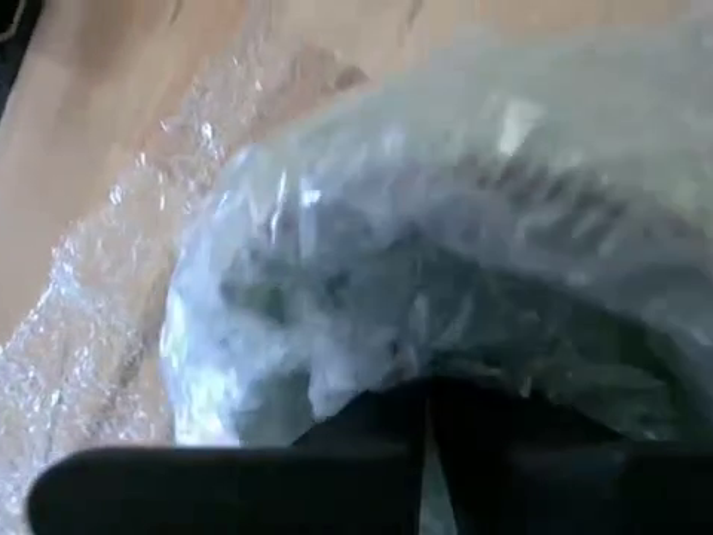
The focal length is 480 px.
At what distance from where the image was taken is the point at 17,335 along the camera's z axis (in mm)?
222

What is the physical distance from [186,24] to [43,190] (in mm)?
94

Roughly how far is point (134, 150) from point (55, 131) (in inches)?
1.54

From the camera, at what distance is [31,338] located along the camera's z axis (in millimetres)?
220

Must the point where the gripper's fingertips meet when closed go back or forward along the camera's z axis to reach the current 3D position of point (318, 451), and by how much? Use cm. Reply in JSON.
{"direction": "back", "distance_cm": 7.3}

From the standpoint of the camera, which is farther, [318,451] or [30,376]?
[30,376]

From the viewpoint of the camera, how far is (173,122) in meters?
0.187

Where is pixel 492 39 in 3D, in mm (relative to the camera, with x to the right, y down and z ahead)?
(43, -72, 151)

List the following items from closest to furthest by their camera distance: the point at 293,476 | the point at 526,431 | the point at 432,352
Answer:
the point at 293,476 → the point at 526,431 → the point at 432,352

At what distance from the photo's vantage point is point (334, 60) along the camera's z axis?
6.53 inches

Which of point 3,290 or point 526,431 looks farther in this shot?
point 3,290

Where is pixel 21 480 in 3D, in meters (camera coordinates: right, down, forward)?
(-0.158, 0.100, 0.232)

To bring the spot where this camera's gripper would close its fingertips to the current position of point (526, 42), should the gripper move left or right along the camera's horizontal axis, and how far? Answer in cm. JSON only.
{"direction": "right", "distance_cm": 3.7}

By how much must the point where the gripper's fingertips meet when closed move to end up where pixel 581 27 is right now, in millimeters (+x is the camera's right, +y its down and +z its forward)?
(53, -92, 34)

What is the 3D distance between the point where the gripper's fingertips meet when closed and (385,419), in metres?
0.047

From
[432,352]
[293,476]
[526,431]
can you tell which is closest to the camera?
[293,476]

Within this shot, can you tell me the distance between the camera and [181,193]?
0.621 ft

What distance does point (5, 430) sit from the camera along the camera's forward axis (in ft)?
0.759

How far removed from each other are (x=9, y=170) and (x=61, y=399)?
0.335 feet

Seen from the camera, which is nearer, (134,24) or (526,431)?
(526,431)

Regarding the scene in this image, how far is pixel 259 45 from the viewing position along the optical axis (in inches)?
6.81

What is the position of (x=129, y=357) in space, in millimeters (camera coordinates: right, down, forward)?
(-95, 38, 206)

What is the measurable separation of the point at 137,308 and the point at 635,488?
0.659ft

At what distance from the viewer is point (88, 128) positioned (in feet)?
0.650

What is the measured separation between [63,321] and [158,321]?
4.9cm

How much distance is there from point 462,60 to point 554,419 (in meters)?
0.124

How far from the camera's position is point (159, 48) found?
0.185m
